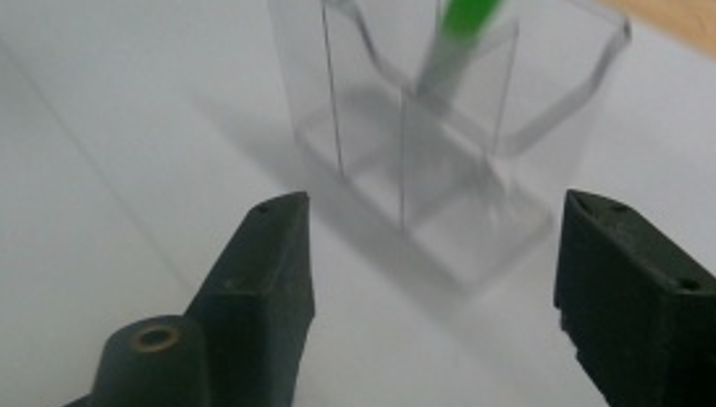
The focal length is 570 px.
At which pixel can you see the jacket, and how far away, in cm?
Not visible

If I'm looking through this camera, how far away is the point at 381,326?
22.5 cm

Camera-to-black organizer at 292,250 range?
No black organizer visible

